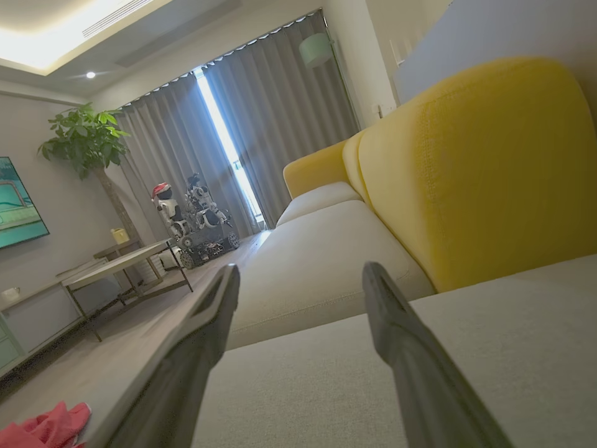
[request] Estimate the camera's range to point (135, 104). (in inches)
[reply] The camera is 153.4 in from point (135, 104).
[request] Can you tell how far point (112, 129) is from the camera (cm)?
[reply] Around 333.8 cm.
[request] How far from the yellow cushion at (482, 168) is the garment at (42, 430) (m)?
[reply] Around 0.798 m.
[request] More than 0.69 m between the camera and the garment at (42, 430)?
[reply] no
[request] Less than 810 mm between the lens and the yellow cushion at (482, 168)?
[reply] yes
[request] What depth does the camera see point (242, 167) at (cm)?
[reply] Close to 392.0 cm.
